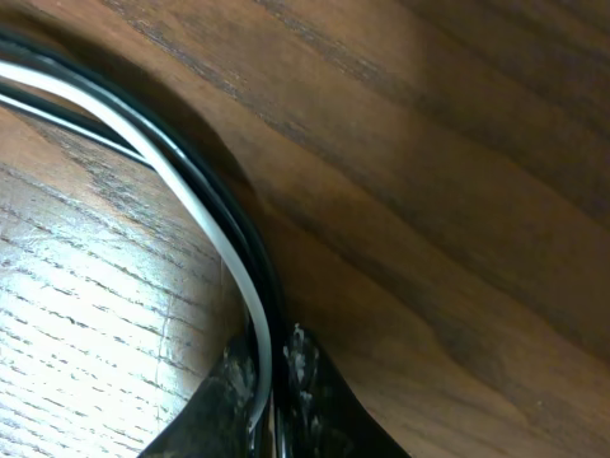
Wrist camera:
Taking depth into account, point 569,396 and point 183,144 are 11.0 cm apart.
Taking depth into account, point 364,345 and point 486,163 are 4.9 cm apart.
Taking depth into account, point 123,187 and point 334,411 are 6.2 cm apart.
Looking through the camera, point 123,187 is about 8.7 cm away.
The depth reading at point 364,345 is 10.0 cm.
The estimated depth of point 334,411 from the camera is 6.4 cm.
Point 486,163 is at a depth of 9.5 cm.
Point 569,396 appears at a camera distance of 10.8 cm.
